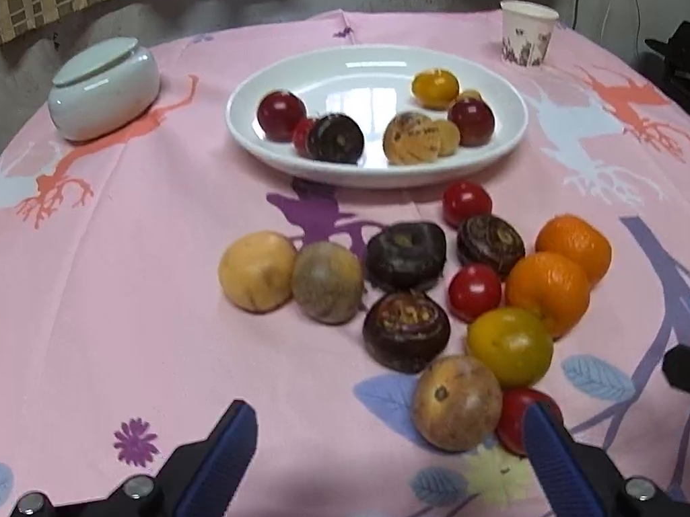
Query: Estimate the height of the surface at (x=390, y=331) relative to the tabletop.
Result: Its height is 0.018 metres.
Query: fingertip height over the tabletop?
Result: The tips are 0.058 metres up.
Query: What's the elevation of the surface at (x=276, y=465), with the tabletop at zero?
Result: It's 0.000 metres up.
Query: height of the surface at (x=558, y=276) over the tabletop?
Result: It's 0.036 metres up.
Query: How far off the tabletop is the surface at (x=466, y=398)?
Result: Its height is 0.030 metres.
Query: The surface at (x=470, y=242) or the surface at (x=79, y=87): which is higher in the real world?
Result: The surface at (x=79, y=87) is higher.
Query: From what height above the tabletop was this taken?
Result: It's 0.184 metres up.
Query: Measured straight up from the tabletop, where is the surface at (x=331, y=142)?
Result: It's 0.029 metres up.
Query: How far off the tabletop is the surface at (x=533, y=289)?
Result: It's 0.030 metres up.
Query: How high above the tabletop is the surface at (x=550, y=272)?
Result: Its height is 0.036 metres.
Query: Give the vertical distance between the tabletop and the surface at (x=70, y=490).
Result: Its height is 0.000 metres.
